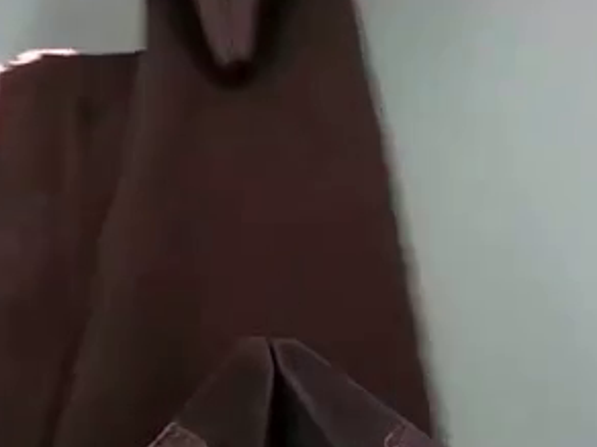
**how far between the point at column 293, row 439 and the point at column 383, row 299
Use millimeters. Tell me briefly.**
It's about 95 millimetres.

**Depth reading at the point at column 293, row 439? Use millimeters. Tell me briefly.**
About 85 millimetres.

**how far apart the point at column 553, row 162 and the point at column 471, row 333
Use millimeters. Tell me briefly.**
They're about 82 millimetres apart.

**Of the point at column 371, row 170 and the point at column 383, row 299, which has the smaller depth? Tell me briefly.**
The point at column 383, row 299 is nearer.

**What is the distance between the camera and the point at column 471, row 333? Use millimeters. Tell me briefly.**
Close to 186 millimetres.

